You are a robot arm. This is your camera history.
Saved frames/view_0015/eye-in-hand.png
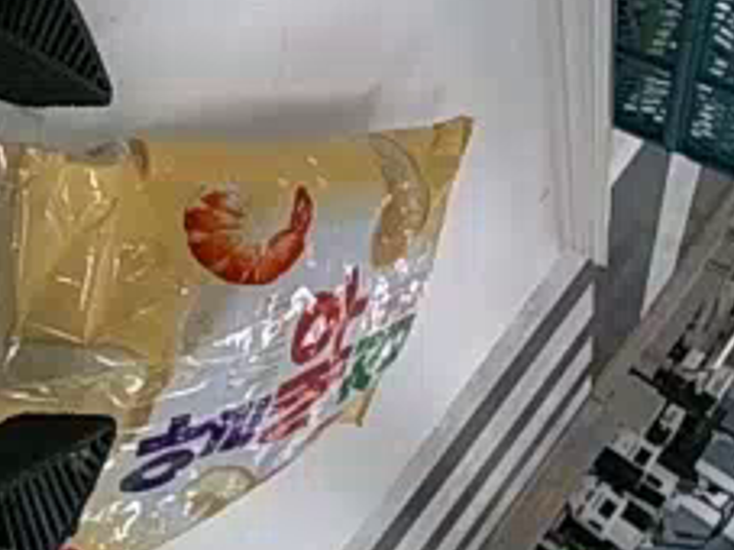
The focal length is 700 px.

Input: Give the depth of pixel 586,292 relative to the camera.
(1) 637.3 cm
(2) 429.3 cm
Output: (2) 429.3 cm
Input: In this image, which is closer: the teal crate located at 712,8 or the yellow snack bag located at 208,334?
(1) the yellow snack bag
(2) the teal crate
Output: (1) the yellow snack bag
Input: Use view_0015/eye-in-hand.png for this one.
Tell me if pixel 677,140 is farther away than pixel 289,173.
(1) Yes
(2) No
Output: (1) Yes
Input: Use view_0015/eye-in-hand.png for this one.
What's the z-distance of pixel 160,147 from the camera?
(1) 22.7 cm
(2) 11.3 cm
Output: (1) 22.7 cm
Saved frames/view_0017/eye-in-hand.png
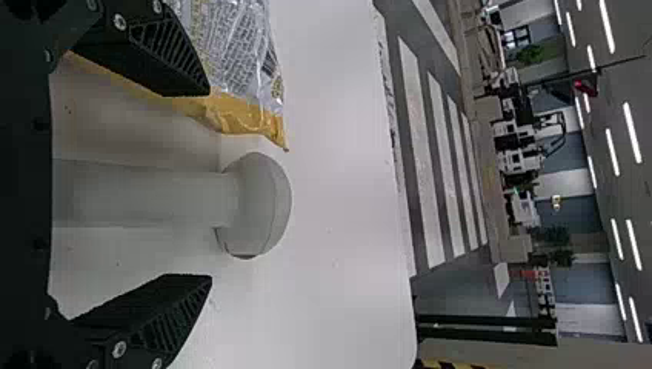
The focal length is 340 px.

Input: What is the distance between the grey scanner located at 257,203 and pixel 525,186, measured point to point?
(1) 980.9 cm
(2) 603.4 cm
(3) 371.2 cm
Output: (1) 980.9 cm
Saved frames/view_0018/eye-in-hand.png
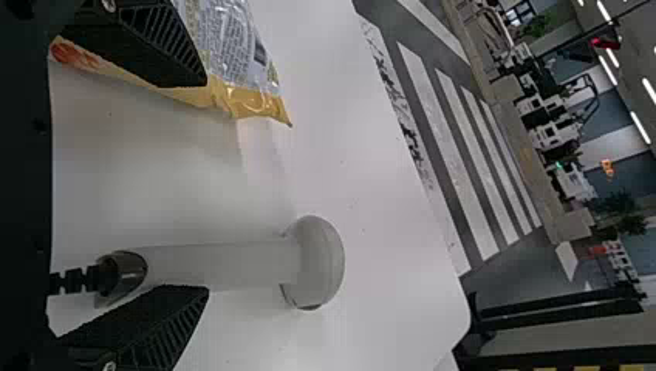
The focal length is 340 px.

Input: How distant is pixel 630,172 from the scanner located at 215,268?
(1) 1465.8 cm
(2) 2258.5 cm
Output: (1) 1465.8 cm
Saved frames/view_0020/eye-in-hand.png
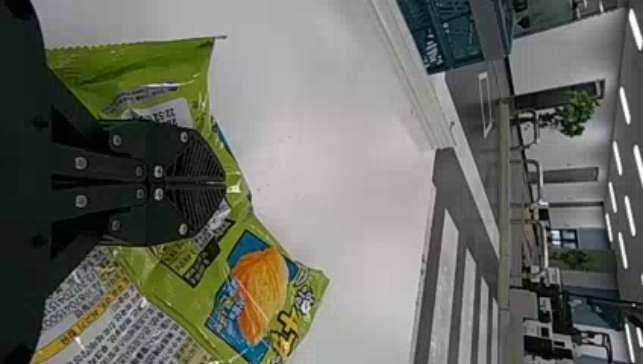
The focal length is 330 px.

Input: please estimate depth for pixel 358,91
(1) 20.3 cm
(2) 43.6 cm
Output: (2) 43.6 cm
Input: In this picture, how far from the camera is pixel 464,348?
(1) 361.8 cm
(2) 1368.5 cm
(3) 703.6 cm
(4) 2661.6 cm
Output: (1) 361.8 cm
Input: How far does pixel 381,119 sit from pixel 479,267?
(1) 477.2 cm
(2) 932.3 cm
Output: (1) 477.2 cm
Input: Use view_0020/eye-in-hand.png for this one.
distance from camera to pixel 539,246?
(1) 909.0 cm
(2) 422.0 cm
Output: (1) 909.0 cm
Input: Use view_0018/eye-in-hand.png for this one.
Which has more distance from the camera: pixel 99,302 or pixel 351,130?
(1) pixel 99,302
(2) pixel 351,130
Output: (2) pixel 351,130
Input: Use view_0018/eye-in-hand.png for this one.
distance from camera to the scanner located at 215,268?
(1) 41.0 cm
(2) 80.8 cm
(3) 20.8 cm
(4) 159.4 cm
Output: (3) 20.8 cm
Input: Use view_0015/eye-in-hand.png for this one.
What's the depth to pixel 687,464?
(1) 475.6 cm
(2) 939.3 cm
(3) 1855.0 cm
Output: (2) 939.3 cm
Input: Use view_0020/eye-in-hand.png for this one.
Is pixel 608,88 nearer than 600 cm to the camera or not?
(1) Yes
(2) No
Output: (2) No
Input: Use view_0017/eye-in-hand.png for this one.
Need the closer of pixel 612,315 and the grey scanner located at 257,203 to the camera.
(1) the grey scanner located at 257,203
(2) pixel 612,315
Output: (1) the grey scanner located at 257,203
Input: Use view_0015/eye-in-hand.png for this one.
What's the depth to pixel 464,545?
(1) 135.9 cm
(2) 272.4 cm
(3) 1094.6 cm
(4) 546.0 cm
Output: (4) 546.0 cm
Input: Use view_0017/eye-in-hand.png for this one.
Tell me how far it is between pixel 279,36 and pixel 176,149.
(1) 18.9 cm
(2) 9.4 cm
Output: (1) 18.9 cm
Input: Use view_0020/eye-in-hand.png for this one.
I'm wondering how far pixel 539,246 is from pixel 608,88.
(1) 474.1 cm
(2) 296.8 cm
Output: (1) 474.1 cm
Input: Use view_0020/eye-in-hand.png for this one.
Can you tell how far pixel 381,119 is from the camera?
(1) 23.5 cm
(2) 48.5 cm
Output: (2) 48.5 cm
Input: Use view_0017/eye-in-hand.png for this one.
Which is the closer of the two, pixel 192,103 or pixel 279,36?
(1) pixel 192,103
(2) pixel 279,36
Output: (1) pixel 192,103
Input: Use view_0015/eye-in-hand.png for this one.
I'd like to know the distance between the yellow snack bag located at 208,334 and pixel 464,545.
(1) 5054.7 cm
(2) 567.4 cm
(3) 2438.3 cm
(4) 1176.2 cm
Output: (2) 567.4 cm
